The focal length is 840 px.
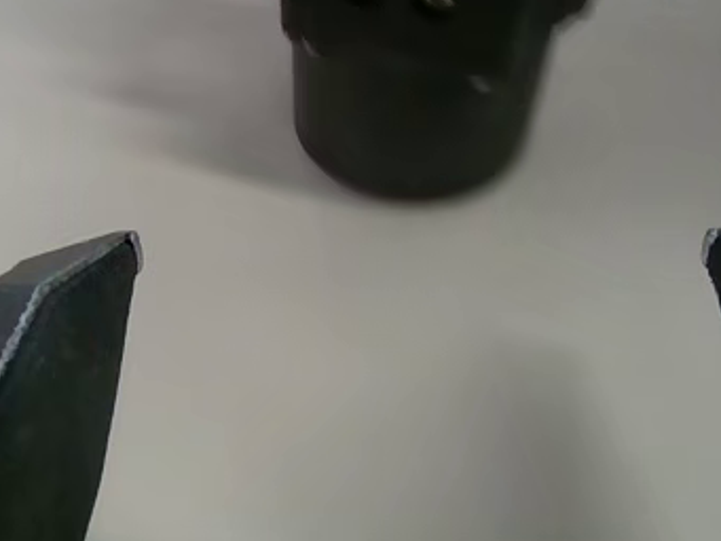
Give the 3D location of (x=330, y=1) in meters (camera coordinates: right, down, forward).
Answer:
(-0.004, -0.037, 0.113)

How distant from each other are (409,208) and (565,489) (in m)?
0.06

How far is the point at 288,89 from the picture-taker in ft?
0.56

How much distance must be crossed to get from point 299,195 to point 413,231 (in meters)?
0.02

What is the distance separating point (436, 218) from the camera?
15.3 cm

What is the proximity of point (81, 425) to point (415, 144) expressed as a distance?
0.08 meters

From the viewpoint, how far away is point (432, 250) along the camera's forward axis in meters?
0.15

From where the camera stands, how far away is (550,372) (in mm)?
130

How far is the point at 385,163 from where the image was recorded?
143 mm

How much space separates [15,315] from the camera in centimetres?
7.1

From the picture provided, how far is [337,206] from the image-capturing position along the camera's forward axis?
0.15 metres

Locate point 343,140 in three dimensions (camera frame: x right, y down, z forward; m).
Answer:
(-0.003, -0.023, 0.144)

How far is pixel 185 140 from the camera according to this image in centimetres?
16.2

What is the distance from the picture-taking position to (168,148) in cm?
16.1

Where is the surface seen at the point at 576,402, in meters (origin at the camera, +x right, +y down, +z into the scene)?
(0.032, 0.019, 0.126)
